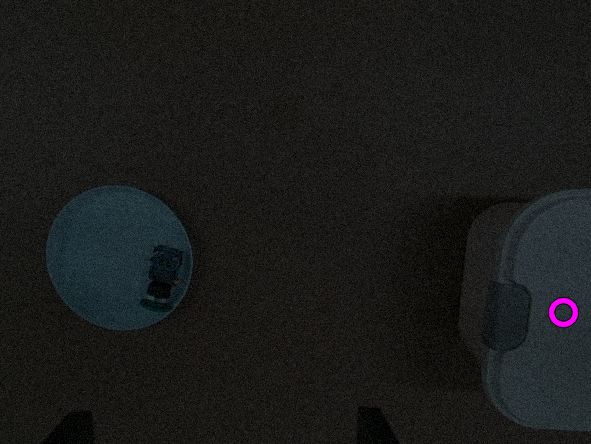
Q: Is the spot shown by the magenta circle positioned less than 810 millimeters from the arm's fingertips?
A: yes
